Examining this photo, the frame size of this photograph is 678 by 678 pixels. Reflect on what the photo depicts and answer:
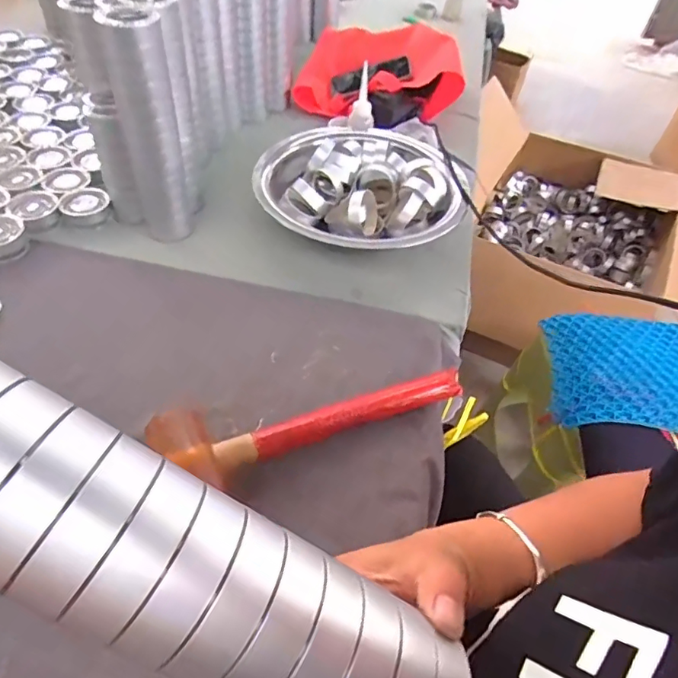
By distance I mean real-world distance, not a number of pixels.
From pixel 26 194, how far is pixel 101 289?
0.20 metres

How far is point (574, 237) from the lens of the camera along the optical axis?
1.47m

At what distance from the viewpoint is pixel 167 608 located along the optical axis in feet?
0.60

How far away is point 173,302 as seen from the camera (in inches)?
24.35

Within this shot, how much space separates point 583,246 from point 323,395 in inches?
46.93

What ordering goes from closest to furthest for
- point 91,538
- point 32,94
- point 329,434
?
point 91,538 < point 329,434 < point 32,94

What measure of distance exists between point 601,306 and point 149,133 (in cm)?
129.8

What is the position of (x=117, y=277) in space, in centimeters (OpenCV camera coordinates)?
(-27.5, -7.6, 62.7)

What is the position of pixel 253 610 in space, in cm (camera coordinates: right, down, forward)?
(-3.3, 10.5, 19.5)

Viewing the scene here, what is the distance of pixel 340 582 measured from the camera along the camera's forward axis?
21.6cm

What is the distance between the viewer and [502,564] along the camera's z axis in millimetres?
333

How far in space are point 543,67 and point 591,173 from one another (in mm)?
911

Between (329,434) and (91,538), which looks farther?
(329,434)

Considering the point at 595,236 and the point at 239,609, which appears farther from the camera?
the point at 595,236

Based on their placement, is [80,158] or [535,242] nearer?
[80,158]

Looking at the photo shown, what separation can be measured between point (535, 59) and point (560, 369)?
1.82m

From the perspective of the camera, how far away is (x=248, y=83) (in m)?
0.86

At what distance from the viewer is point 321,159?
73.3 cm

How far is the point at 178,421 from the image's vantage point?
47.6cm

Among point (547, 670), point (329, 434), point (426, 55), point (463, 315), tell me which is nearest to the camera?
point (547, 670)

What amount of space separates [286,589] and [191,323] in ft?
1.48

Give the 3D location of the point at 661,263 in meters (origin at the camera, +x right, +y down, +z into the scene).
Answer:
(0.869, -0.202, 1.358)

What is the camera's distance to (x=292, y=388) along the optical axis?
574 mm
